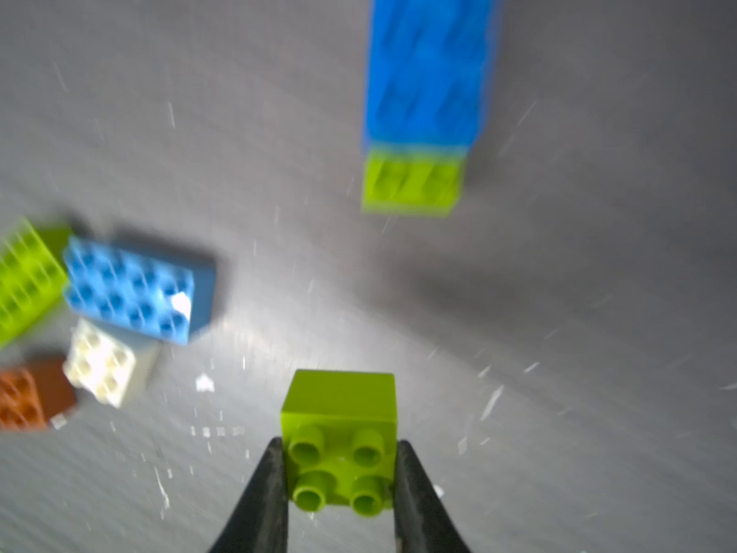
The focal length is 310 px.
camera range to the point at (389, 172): 105 mm
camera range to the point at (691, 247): 137 mm
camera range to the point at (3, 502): 198 mm
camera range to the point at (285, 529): 67 mm
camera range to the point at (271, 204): 150 mm
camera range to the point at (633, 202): 136 mm
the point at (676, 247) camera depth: 137 mm
